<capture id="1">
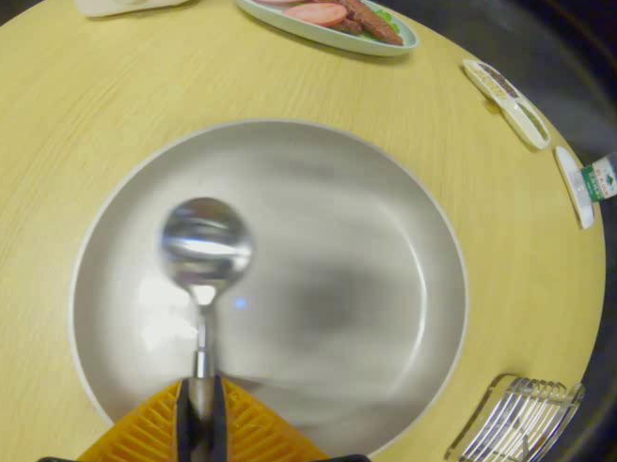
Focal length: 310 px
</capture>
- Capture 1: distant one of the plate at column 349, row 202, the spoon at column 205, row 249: The plate
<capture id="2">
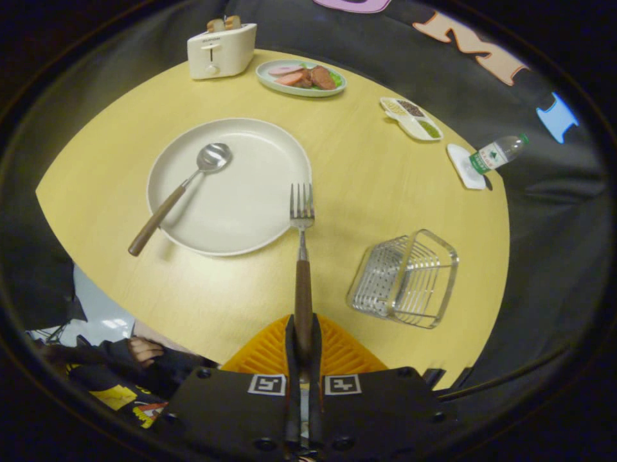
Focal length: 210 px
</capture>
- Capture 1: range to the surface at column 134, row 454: 5.7 centimetres
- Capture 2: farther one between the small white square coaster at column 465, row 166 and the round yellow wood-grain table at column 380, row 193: The small white square coaster
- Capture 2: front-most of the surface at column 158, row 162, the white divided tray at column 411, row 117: The surface at column 158, row 162
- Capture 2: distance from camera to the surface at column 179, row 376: 27.2 centimetres
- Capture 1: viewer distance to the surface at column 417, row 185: 17.3 centimetres
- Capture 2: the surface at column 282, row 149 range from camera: 27.5 centimetres
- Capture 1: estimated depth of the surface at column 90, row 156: 15.2 centimetres
